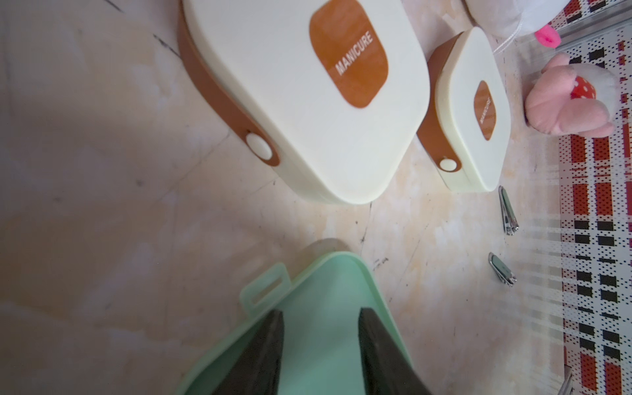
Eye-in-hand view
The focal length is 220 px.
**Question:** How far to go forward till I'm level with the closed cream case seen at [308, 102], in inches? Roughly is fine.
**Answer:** 1 in

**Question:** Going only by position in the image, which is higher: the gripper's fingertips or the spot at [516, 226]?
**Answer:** The spot at [516, 226]

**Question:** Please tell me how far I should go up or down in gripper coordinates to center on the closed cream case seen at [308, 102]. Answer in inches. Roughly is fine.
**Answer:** Up: 3 in

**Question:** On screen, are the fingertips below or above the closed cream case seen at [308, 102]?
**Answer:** Below

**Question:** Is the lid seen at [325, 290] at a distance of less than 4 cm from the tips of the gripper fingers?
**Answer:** Yes

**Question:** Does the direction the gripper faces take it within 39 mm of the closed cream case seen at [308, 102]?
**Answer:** No

